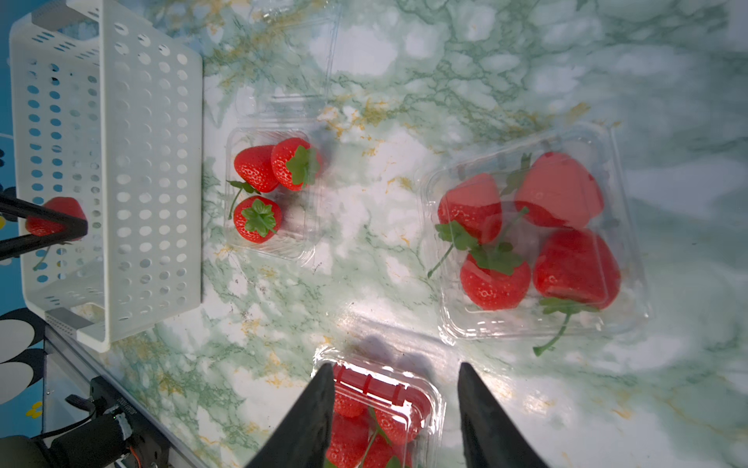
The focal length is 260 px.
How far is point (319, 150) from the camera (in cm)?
23.1
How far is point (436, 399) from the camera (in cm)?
19.8
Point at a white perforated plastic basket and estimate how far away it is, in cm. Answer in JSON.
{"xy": [107, 94], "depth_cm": 20.7}
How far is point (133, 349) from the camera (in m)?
0.386
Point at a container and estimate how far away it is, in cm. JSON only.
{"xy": [551, 187], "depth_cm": 13.6}
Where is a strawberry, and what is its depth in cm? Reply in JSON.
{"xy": [258, 217], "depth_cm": 22.7}
